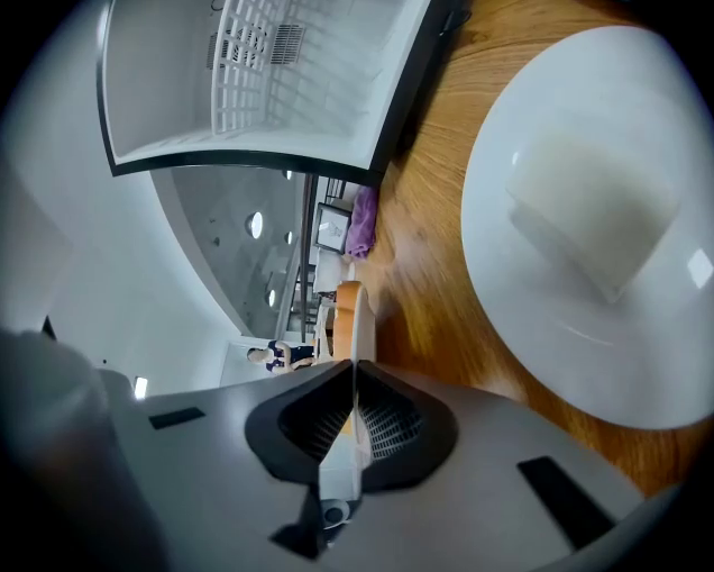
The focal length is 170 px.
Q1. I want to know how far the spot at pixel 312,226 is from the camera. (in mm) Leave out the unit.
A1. 1206

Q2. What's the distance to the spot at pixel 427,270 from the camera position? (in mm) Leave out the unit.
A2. 138

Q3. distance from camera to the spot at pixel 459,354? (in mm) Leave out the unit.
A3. 93

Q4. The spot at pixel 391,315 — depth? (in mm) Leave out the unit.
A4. 192

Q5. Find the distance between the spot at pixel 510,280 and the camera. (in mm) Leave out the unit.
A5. 63

